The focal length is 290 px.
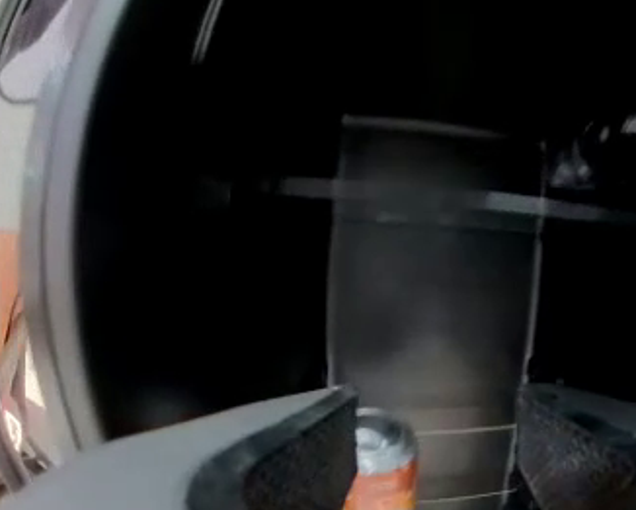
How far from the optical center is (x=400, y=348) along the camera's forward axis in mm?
378

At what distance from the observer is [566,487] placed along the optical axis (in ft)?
0.152

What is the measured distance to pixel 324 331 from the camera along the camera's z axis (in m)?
0.389

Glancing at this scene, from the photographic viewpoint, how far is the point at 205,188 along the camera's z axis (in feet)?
0.463

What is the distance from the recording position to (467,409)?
36.1 centimetres

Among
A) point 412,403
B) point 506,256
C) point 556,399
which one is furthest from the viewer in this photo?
point 412,403

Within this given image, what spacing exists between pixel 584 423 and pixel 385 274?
335 mm

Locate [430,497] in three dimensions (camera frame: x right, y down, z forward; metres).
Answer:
(0.144, 0.398, 0.380)

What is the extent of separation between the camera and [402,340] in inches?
14.85

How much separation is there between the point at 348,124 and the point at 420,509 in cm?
60.0

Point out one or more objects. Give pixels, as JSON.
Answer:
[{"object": "can", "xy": [381, 489]}]

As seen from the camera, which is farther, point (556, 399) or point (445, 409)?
point (445, 409)

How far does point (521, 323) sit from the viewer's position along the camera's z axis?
1.094 ft

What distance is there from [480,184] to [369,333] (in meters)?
0.249

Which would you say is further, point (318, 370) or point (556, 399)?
point (318, 370)

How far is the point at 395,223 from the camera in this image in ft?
1.209

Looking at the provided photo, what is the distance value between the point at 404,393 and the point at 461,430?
0.358 feet

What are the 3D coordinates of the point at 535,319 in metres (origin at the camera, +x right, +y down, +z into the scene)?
(0.291, 0.096, 0.324)
